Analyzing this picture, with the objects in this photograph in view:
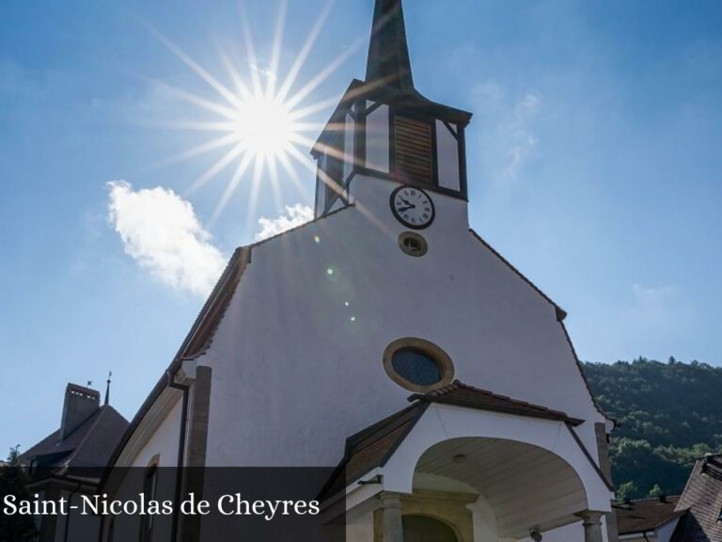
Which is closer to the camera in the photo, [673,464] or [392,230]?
[392,230]

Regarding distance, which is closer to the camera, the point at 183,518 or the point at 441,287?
the point at 183,518

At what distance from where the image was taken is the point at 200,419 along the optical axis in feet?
46.6

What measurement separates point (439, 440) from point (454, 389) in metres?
1.20

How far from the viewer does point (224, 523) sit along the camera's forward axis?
13.8 metres

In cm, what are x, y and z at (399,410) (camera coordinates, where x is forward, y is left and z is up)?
(1629, -75, -273)

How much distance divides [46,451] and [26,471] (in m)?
4.94

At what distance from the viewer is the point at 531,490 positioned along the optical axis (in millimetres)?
14869

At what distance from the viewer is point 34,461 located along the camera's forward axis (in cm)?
2940

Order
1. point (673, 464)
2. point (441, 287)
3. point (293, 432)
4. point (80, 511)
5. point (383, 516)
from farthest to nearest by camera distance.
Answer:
point (673, 464)
point (80, 511)
point (441, 287)
point (293, 432)
point (383, 516)

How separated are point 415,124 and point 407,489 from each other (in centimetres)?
1070

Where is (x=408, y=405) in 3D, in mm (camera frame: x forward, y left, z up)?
(16377, -936, -2634)

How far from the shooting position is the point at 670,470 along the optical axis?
62462 millimetres

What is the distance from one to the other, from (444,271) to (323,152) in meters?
5.96

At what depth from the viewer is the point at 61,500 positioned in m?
26.6

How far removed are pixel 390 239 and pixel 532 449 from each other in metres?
6.20

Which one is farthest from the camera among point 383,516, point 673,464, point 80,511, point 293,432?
point 673,464

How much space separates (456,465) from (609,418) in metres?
5.29

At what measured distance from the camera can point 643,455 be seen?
6356 cm

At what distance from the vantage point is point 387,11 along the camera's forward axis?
24.1 m

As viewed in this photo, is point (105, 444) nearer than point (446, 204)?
No

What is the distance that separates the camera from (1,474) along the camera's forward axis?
2227cm

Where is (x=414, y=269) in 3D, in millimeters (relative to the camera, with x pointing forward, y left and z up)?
(18201, -1163, 32)
